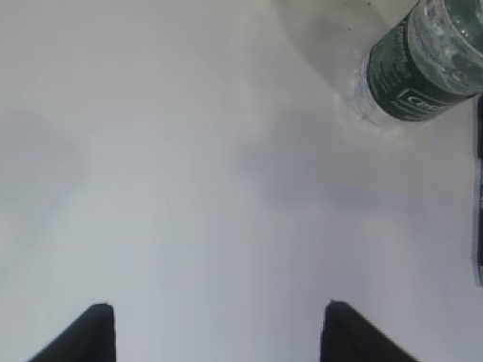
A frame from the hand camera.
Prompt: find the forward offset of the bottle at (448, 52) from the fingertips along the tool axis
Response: 13.9 cm.

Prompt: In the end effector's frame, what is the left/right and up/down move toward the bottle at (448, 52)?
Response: Right: 11.1 cm, then up: 6.3 cm.

